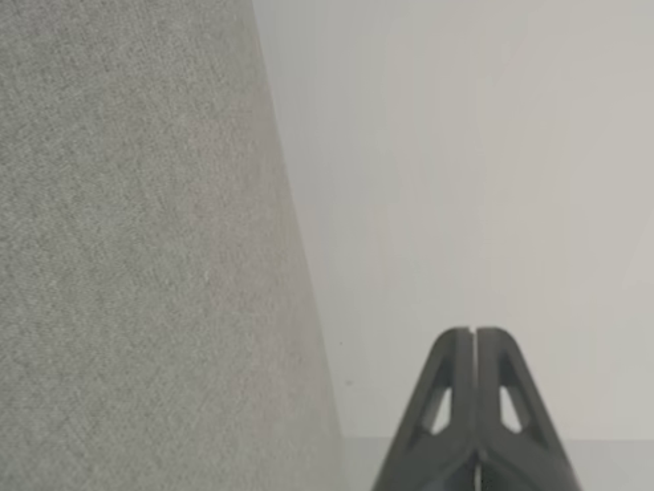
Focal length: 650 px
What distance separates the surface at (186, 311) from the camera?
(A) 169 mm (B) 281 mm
B
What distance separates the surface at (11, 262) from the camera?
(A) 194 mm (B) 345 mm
A
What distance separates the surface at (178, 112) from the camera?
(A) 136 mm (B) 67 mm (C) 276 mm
C
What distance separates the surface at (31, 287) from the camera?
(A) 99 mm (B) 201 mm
B
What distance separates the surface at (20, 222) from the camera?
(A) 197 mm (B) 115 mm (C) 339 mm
A
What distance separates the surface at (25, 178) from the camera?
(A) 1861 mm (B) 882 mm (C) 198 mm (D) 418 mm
C
